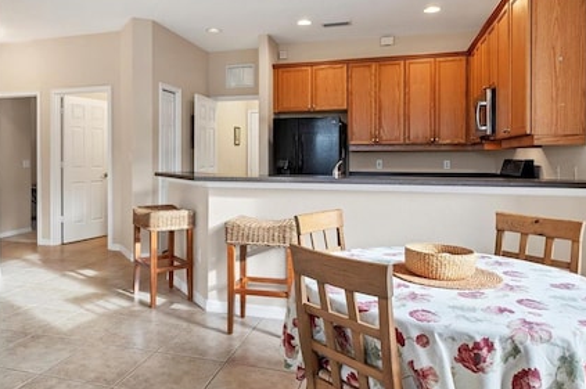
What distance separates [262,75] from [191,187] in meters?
2.43

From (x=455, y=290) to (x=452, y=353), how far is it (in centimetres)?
34

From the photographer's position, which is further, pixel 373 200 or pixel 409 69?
pixel 409 69

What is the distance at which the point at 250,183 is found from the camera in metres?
3.15

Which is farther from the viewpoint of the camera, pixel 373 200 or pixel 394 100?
pixel 394 100

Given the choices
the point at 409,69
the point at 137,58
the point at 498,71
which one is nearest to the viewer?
the point at 498,71

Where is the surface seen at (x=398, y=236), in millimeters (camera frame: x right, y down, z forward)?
(706, 277, 3071)

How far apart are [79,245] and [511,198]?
501 centimetres

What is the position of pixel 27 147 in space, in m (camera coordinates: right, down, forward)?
(-4.15, -0.73, 6.03)

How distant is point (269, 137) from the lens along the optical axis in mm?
5495

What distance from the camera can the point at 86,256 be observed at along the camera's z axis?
192 inches

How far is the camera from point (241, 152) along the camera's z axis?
774 centimetres

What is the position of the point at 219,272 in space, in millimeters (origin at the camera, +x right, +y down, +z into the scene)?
(-595, 609, 3342)

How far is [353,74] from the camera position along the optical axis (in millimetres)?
5499

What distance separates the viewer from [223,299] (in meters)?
3.36

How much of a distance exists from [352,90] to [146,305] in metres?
3.65

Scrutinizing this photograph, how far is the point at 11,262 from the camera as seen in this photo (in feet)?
14.8

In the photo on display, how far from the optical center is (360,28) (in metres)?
5.15

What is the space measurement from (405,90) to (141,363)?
4386 mm

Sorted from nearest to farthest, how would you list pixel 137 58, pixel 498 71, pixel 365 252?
1. pixel 365 252
2. pixel 498 71
3. pixel 137 58

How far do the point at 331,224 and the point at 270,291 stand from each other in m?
1.05

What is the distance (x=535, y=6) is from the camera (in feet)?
9.38

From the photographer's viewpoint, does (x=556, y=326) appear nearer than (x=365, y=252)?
Yes
